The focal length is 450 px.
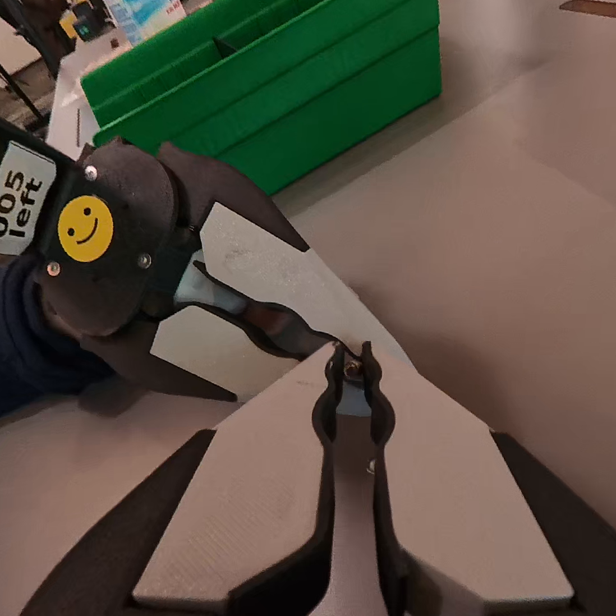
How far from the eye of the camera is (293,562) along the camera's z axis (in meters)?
0.063

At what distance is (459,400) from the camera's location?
0.200 meters

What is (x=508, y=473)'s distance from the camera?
0.077 m

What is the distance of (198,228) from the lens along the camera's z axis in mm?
184

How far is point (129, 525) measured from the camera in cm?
7.2

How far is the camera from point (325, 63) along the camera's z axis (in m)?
0.374

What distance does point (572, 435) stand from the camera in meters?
0.167

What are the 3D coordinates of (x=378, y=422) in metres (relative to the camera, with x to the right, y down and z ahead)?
(0.017, 0.028, 0.102)

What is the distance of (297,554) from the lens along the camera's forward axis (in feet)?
0.210

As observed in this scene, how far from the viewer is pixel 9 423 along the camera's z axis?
0.336 m
